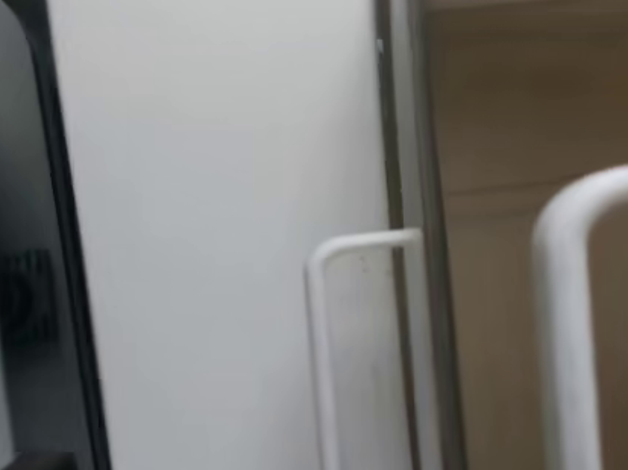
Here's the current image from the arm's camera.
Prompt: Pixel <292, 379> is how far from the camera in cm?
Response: 32.8 centimeters.

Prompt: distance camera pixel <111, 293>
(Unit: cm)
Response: 32.5 centimeters.

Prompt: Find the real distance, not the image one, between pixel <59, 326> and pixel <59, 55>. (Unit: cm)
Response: 37.8 centimeters.

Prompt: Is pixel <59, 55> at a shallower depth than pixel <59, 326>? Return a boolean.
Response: True

